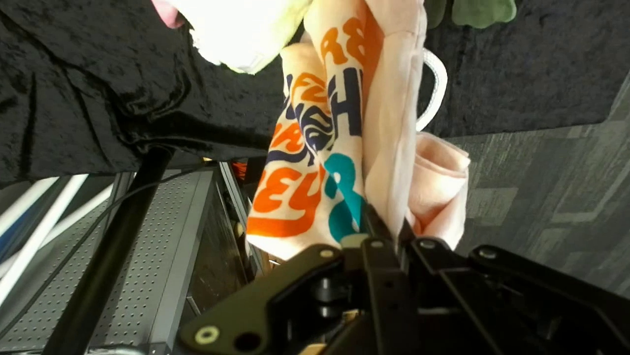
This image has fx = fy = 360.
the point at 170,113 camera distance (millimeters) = 455
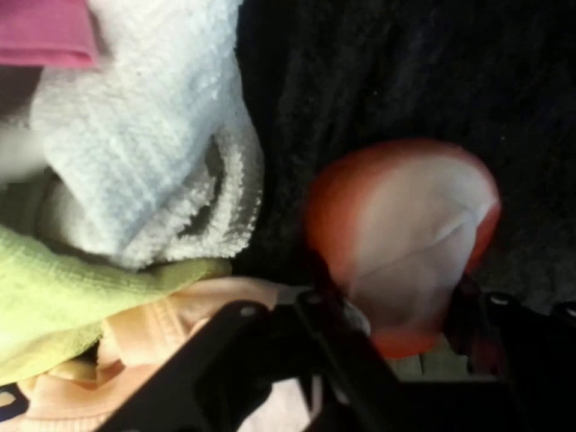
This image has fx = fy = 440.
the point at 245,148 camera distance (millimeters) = 166
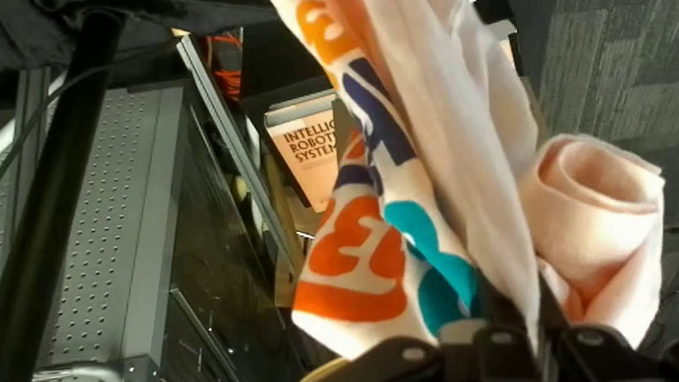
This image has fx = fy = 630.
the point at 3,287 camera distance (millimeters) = 361
